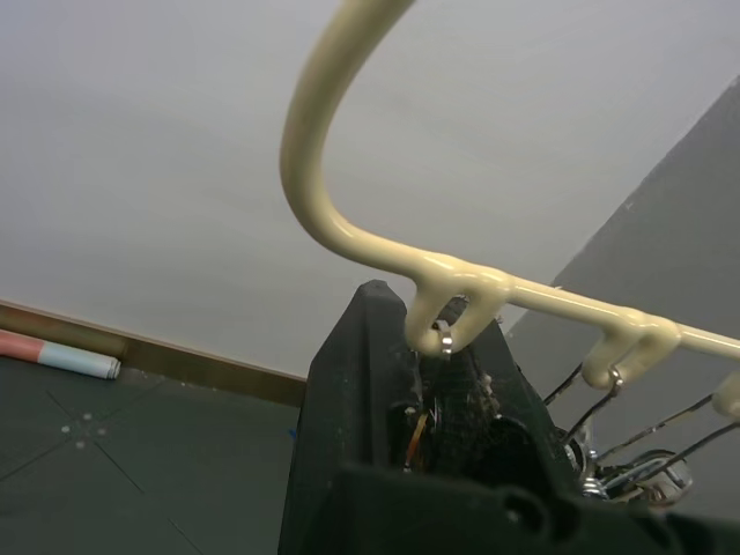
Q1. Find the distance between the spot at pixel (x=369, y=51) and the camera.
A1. ~6.7 centimetres

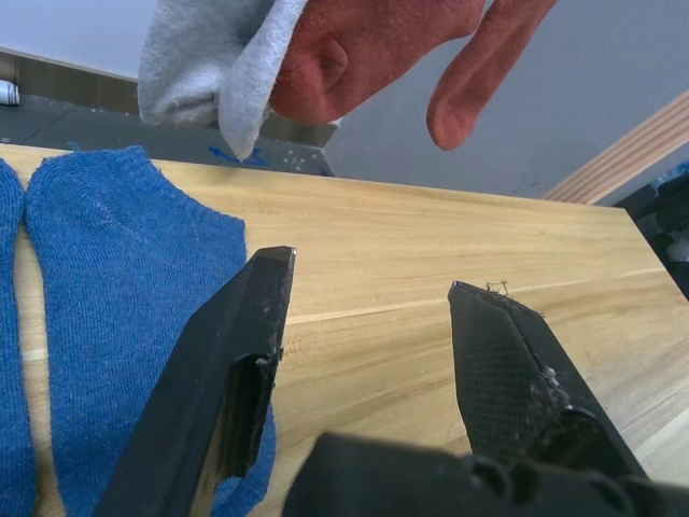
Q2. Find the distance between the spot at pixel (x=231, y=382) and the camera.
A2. ~6.3 centimetres

